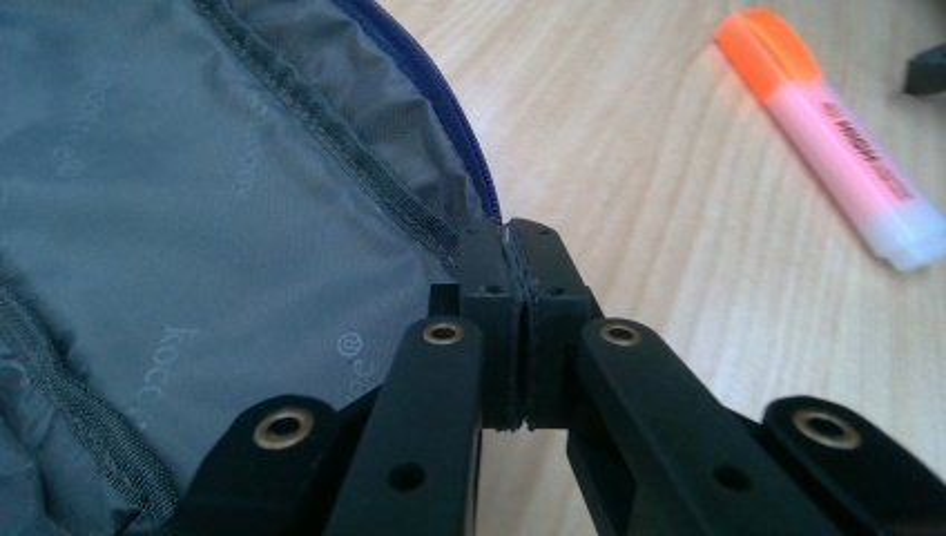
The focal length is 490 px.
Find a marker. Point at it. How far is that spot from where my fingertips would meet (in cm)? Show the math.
Where the fingertips would meet: pixel (514, 300), depth ≈ 11.4 cm
Marker: pixel (898, 222), depth ≈ 16.8 cm
Ahead = object depth − fingertip depth = 16.8 − 11.4 = 5.4 cm
Right of the fingertips ≈ 13.9 cm
Down from the fingertips ≈ -2.4 cm
Distance = √(ahead² + right² + down²) = √(5.4² + 13.9² + (-2.4)²) = 15.1 cm
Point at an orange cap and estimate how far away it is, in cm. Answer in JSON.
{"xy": [764, 48], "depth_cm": 19.5}
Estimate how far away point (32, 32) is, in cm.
15.9
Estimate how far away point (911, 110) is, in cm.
21.4
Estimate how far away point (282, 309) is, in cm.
12.8
